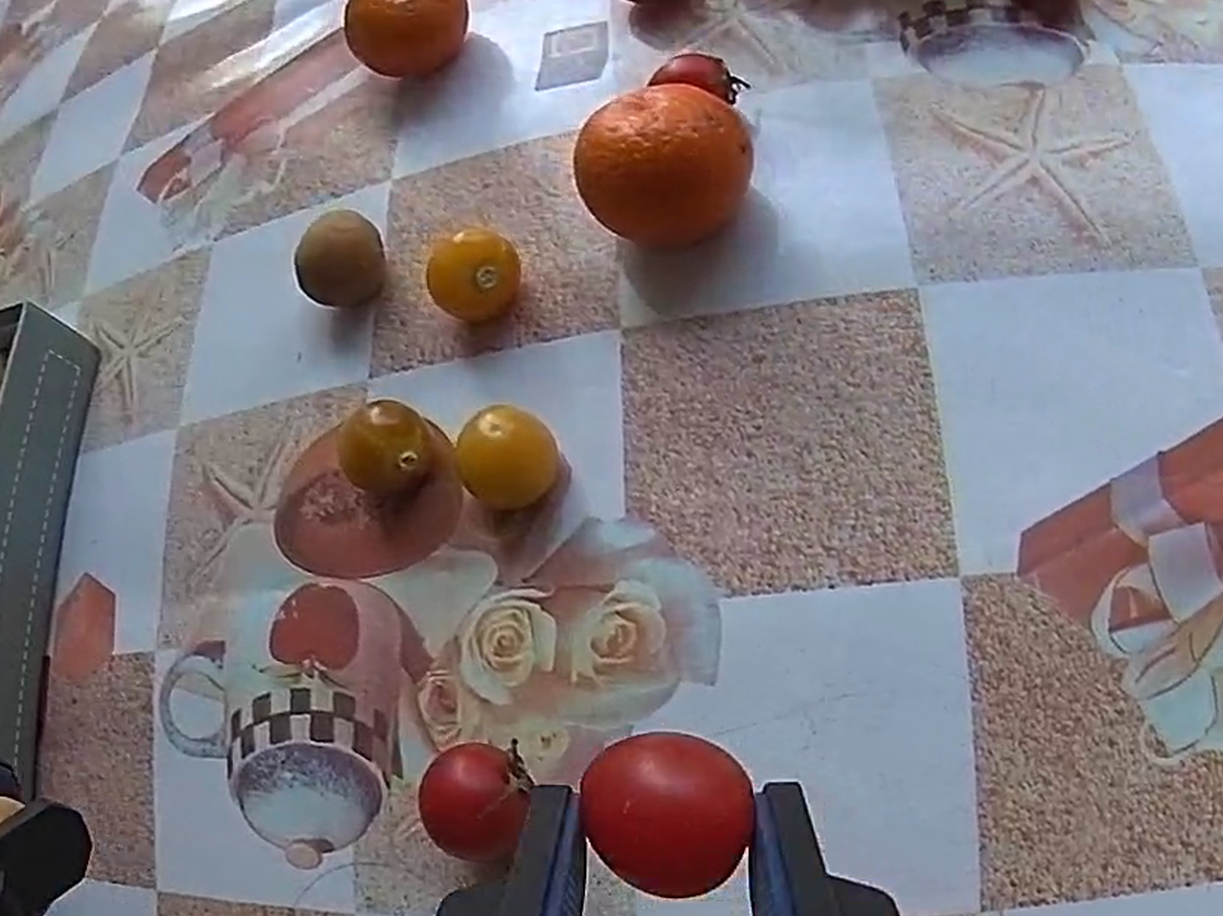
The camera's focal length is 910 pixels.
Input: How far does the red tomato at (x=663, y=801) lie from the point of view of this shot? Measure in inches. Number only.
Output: 4.2
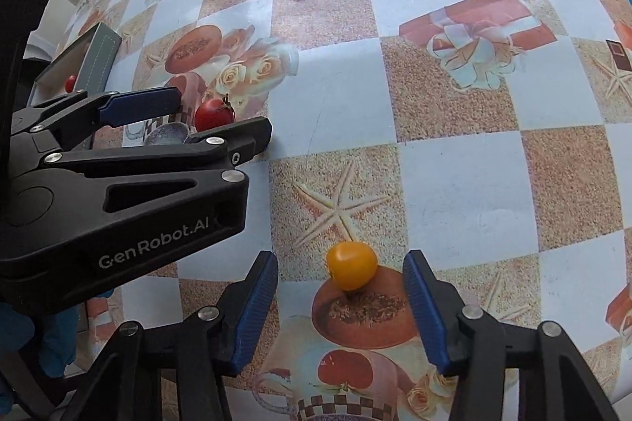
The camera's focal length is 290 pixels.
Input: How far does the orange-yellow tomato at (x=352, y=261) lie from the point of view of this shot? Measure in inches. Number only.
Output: 4.5
